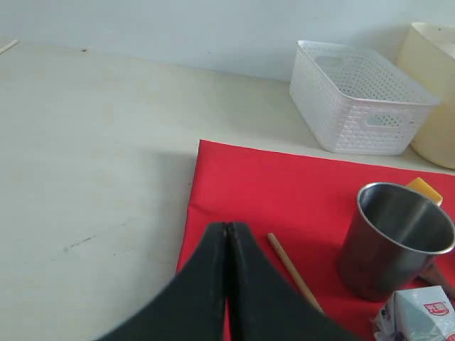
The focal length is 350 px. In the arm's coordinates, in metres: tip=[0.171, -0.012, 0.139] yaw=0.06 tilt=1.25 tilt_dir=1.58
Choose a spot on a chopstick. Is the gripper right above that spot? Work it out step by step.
Chopstick: pixel (274, 241)
Where the gripper would land: below the picture
Error right in the picture ≈ 0.069 m
Error up in the picture ≈ 0.134 m
Picture right, in the arm's axes = (cos(yaw), sin(yaw)) = (cos(0.06), sin(0.06)) = (0.998, 0.060)
Picture up, in the arm's axes = (-sin(yaw), cos(yaw)) = (-0.060, 0.998)
Move = error right × picture right + error up × picture up = 0.069 × (0.998, 0.060) + 0.134 × (-0.060, 0.998) = (0.061, 0.138) m
New position = tip + move = (0.171, -0.012) + (0.061, 0.138) = (0.232, 0.126) m
Distance to move = √(0.061² + 0.138²) = 0.151 m
Lined up (within 0.02 m)? 0.151 ≥ 0.02, so no
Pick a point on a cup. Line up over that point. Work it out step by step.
Cup: pixel (400, 230)
Where the gripper would land: below the picture
Error right in the picture ≈ 0.177 m
Error up in the picture ≈ 0.132 m
Picture right, in the arm's axes = (cos(yaw), sin(yaw)) = (cos(0.06), sin(0.06)) = (0.998, 0.060)
Picture up, in the arm's axes = (-sin(yaw), cos(yaw)) = (-0.060, 0.998)
Move = error right × picture right + error up × picture up = 0.177 × (0.998, 0.060) + 0.132 × (-0.060, 0.998) = (0.169, 0.142) m
New position = tip + move = (0.171, -0.012) + (0.169, 0.142) = (0.340, 0.130) m
Distance to move = √(0.169² + 0.142²) = 0.221 m
Lined up already (within 0.02 m)? 0.221 ≥ 0.02, so no
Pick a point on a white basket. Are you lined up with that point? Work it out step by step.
White basket: pixel (360, 106)
Where the gripper would land: below the picture
Error right in the picture ≈ 0.186 m
Error up in the picture ≈ 0.307 m
Picture right, in the arm's axes = (cos(yaw), sin(yaw)) = (cos(0.06), sin(0.06)) = (0.998, 0.060)
Picture up, in the arm's axes = (-sin(yaw), cos(yaw)) = (-0.060, 0.998)
Move = error right × picture right + error up × picture up = 0.186 × (0.998, 0.060) + 0.307 × (-0.060, 0.998) = (0.167, 0.318) m
New position = tip + move = (0.171, -0.012) + (0.167, 0.318) = (0.338, 0.306) m
Distance to move = √(0.167² + 0.318²) = 0.359 m
Lined up (within 0.02 m)? 0.359 ≥ 0.02, so no
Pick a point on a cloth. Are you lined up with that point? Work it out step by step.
Cloth: pixel (299, 198)
Where the gripper would land: below the picture
Error right in the picture ≈ 0.106 m
Error up in the picture ≈ 0.198 m
Picture right, in the arm's axes = (cos(yaw), sin(yaw)) = (cos(0.06), sin(0.06)) = (0.998, 0.060)
Picture up, in the arm's axes = (-sin(yaw), cos(yaw)) = (-0.060, 0.998)
Move = error right × picture right + error up × picture up = 0.106 × (0.998, 0.060) + 0.198 × (-0.060, 0.998) = (0.094, 0.204) m
New position = tip + move = (0.171, -0.012) + (0.094, 0.204) = (0.265, 0.192) m
Distance to move = √(0.094² + 0.204²) = 0.225 m
Lined up (within 0.02 m)? 0.225 ≥ 0.02, so no
